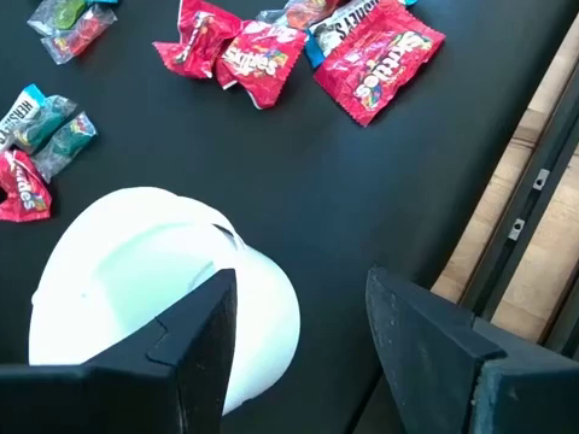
Estimate the true distance between point (449, 48) and point (508, 93). Measure in inches. Round it.
roughly 2 inches

What's the camera's distance to point (449, 48) (inches)? Round it.
roughly 11 inches

How distant is point (302, 417) from point (206, 122) (inches)? Round it.
roughly 10 inches

whether point (87, 400) is farther from the viewer than point (343, 44)
nope

So how far away from us is point (206, 122) in this picture (inches)? Round it.
roughly 13 inches

